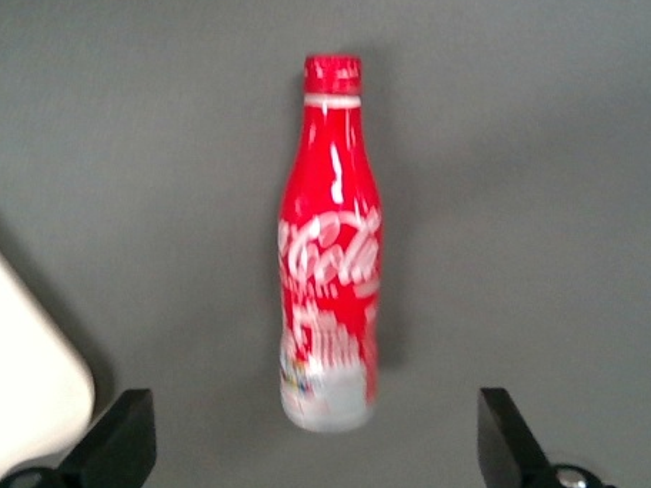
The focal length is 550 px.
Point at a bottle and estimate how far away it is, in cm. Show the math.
Pixel: (330, 223)
Edges: (330, 54), (330, 430)
Span in the image = 430 - 54 = 376 px
Real span ≈ 18.1 cm
Depth = focal length * real span / span in the image = 550 * 18.1 / 376 = 26.5 cm
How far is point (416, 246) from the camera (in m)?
0.308
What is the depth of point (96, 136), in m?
0.283
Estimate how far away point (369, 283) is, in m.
0.259
